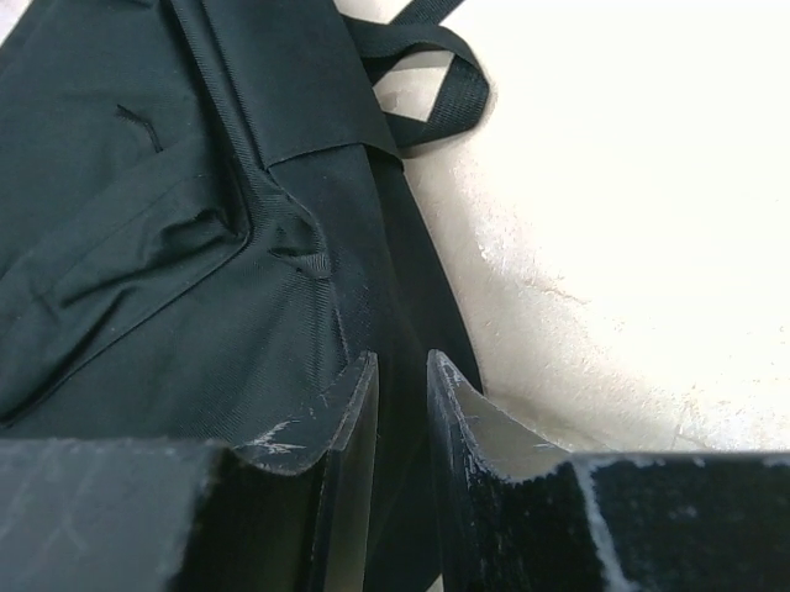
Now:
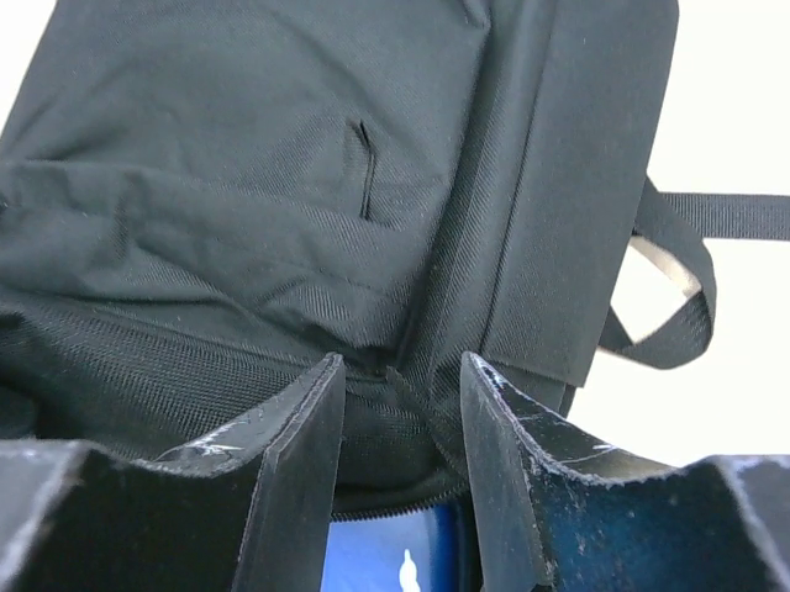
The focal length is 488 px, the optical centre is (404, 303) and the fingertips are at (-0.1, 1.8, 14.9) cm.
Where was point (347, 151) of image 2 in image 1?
[131, 133]
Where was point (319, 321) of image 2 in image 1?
[166, 225]
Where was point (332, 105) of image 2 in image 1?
[107, 119]
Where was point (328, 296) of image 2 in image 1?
[164, 209]
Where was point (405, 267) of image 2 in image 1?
[196, 154]
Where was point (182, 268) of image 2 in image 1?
[92, 292]
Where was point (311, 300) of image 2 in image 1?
[157, 222]
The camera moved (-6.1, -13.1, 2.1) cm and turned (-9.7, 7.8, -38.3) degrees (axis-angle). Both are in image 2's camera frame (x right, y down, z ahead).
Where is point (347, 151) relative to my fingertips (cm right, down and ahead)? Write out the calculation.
Match in image 1: (131, 133)
Lens distortion: small
Without the rotation = (131, 133) rotated by (9.7, -7.8, 38.3) degrees = (237, -166)
Shift in y = -166 − 151 = -317 px
Pixels from centre = -166 − 303 = -469 px
Depth = (focal length × move down − pixels from centre × move ahead) / shift = (488 × (-13.1) − (-469) × 2.1) / (-317) = (-6392.8 − (-984.9)) / (-317) = -5407.9 / (-317) = 17.1 cm
Right of the camera = (x − centre x) × depth / focal length = (347 − 404) × 17.1 / 488 = -2.0 cm
Down from the camera = (y − centre y) × depth / focal length = (151 − 303) × 17.1 / 488 = -5.3 cm
Offset = (right, down, depth) − fingertips = (-2.0, -5.3, 17.1) − (-0.1, 1.8, 14.9) = (-1.9, -7.1, 2.2) cm
If I closed now, would that point be between the fingertips? no
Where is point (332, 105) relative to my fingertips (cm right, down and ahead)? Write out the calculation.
Match in image 1: (107, 119)
Lens distortion: small
Without the rotation = (107, 119) rotated by (9.7, -7.8, 38.3) degrees = (222, -204)
Shift in y = -204 − 105 = -309 px
Pixels from centre = -204 − 303 = -507 px
Depth = (focal length × move down − pixels from centre × move ahead) / shift = (488 × (-13.1) − (-507) × 2.1) / (-309) = (-6392.8 − (-1064.7)) / (-309) = -5328.1 / (-309) = 17.2 cm
Right of the camera = (x − centre x) × depth / focal length = (332 − 404) × 17.2 / 488 = -2.5 cm
Down from the camera = (y − centre y) × depth / focal length = (105 − 303) × 17.2 / 488 = -7.0 cm
Offset = (right, down, depth) − fingertips = (-2.5, -7.0, 17.2) − (-0.1, 1.8, 14.9) = (-2.4, -8.8, 2.3) cm
If I closed now, would that point be between the fingertips? no
